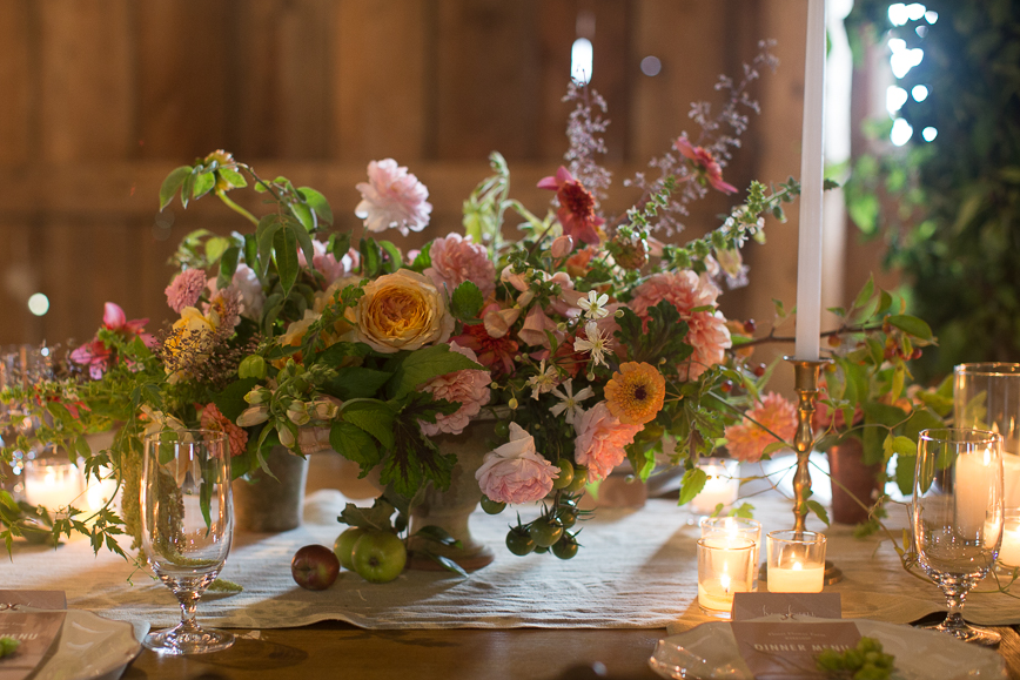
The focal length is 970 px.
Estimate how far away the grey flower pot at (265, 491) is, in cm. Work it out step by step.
Endpoints: (277, 444), (277, 531)
True size ≈ 11.1 cm
Size in the image = 531 - 444 = 87 px
Distance from the camera = focal length · true size / size in the image = 970 · 11.1 / 87 = 123.8 cm
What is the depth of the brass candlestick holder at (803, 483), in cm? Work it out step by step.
Endpoints: (810, 361), (823, 583)
True size ≈ 23.2 cm
Size in the image = √((823 - 810)² + (583 - 361)²) = 222 px
Distance from the camera = focal length · true size / size in the image = 970 · 23.2 / 222 = 101.4 cm
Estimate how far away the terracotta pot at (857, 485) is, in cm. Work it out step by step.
Endpoints: (851, 437), (859, 523)
True size ≈ 11.2 cm
Size in the image = √((859 - 851)² + (523 - 437)²) = 86 px
Distance from the camera = focal length · true size / size in the image = 970 · 11.2 / 86 = 126.3 cm
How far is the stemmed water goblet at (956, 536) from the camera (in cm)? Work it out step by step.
Endpoints: (956, 429), (956, 637)
True size ≈ 18.0 cm
Size in the image = 637 - 429 = 208 px
Distance from the camera = focal length · true size / size in the image = 970 · 18.0 / 208 = 83.9 cm
